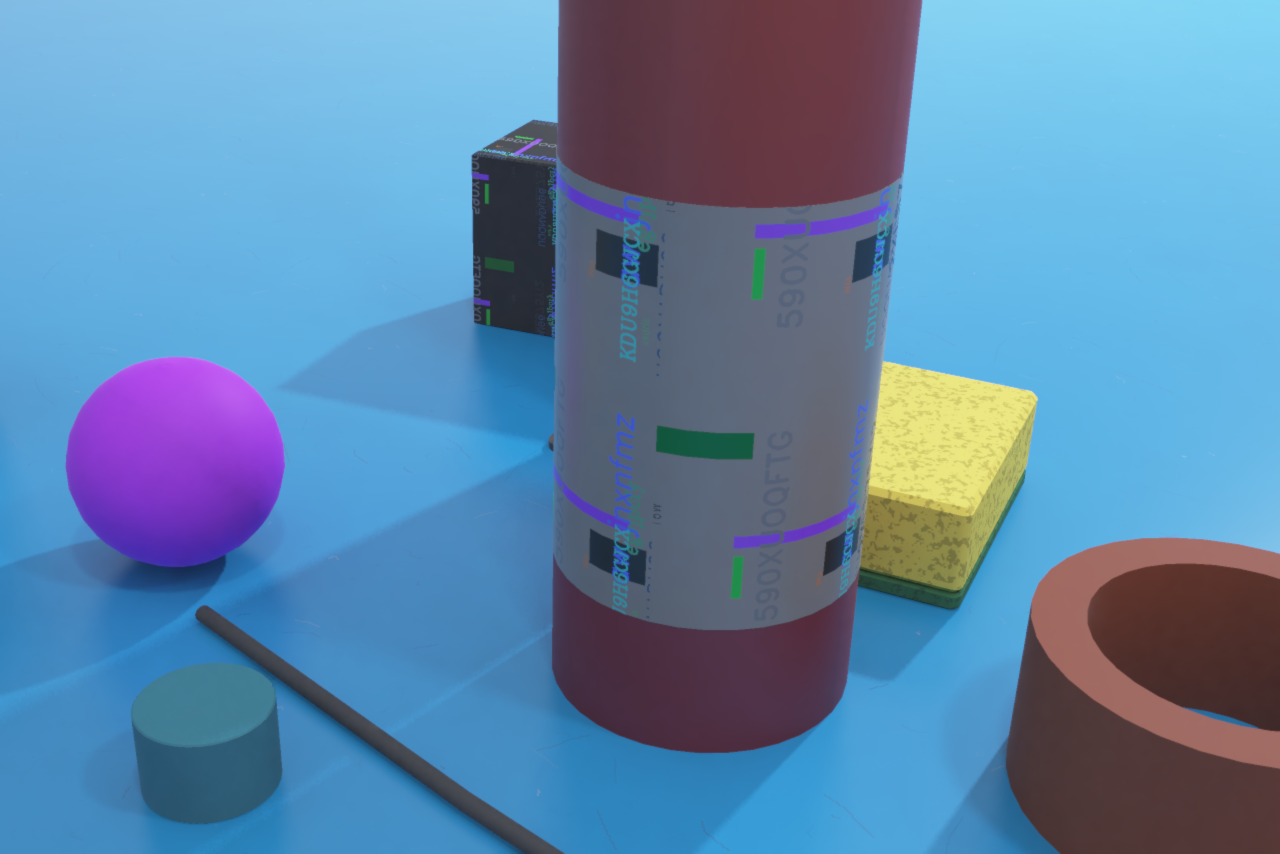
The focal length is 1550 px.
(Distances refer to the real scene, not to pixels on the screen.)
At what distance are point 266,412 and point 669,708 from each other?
0.17m

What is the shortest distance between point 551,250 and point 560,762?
0.30m

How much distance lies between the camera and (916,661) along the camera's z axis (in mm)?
466

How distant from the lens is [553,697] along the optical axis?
44.4cm

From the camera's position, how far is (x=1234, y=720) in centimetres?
44.5

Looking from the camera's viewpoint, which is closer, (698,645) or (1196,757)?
(1196,757)

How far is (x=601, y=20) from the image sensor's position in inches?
13.82

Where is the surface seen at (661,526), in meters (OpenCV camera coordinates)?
(0.005, 0.025, 0.395)

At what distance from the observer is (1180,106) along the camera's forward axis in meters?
1.09

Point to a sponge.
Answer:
(940, 480)

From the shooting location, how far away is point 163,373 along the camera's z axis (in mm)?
475

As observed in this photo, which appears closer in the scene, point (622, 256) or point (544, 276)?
point (622, 256)

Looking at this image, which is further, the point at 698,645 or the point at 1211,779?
the point at 698,645

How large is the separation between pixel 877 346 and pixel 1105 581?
0.09 m

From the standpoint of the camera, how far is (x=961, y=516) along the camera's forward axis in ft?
1.56

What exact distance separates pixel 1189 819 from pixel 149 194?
65.8 cm

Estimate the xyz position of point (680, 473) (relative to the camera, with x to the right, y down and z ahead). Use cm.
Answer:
(1.0, 1.2, 38.6)

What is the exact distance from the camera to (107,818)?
0.39 metres
